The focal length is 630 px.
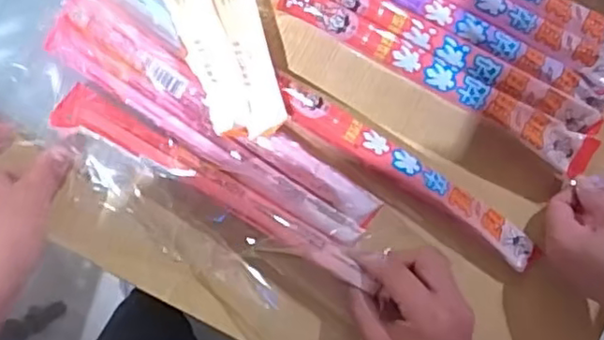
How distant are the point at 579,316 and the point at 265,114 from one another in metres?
0.311

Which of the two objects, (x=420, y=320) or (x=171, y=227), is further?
(x=171, y=227)

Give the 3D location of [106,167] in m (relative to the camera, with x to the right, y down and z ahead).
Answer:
(-0.147, -0.003, 0.495)

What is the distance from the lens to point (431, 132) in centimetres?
51.9

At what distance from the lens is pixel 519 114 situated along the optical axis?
0.482 metres

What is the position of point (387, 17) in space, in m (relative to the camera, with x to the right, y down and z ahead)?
(0.065, -0.116, 0.470)

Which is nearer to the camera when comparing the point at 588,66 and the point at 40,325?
the point at 588,66

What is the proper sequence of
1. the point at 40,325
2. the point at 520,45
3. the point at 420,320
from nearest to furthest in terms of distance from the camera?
the point at 420,320 < the point at 520,45 < the point at 40,325

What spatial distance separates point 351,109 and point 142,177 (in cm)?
17.1

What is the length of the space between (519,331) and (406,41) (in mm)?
260

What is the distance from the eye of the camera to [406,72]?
0.473 metres

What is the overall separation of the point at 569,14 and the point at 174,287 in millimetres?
376

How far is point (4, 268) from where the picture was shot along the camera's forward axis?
39.7cm

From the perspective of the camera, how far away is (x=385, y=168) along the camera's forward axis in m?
0.494

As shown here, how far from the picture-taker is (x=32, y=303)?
48.70 inches

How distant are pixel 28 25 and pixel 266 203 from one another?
0.228 metres

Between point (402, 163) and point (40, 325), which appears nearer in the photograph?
point (402, 163)

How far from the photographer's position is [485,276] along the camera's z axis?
0.525m

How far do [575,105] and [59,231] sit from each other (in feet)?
1.335

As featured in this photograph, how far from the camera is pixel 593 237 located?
462mm

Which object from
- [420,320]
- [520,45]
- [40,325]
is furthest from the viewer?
[40,325]

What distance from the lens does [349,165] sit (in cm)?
49.4

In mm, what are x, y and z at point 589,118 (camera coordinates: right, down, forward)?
(230, -41, 487)
